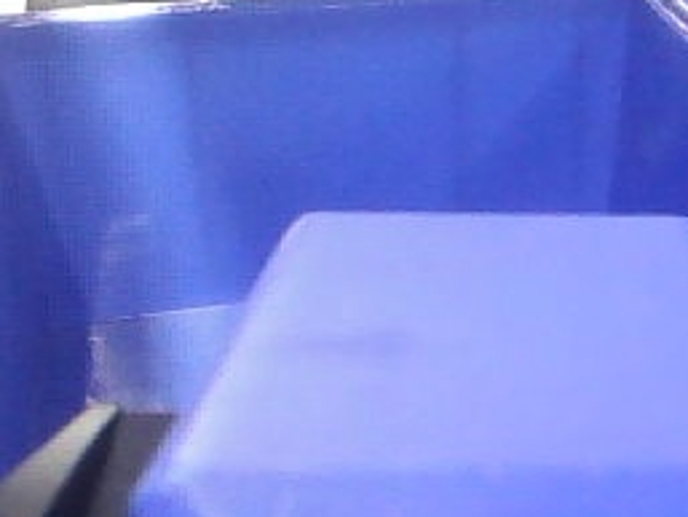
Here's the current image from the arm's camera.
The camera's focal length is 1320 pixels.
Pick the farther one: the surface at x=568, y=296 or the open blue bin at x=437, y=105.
Between the surface at x=568, y=296 and the open blue bin at x=437, y=105, the one lying at greater depth is the open blue bin at x=437, y=105.
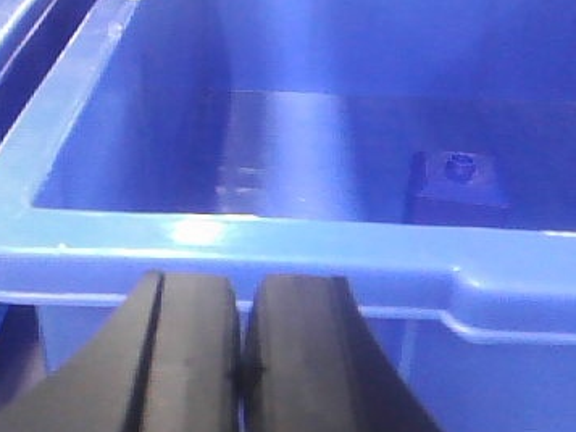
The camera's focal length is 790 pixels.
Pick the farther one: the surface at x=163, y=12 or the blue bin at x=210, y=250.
Between the surface at x=163, y=12 and the blue bin at x=210, y=250, the one lying at greater depth is the surface at x=163, y=12.
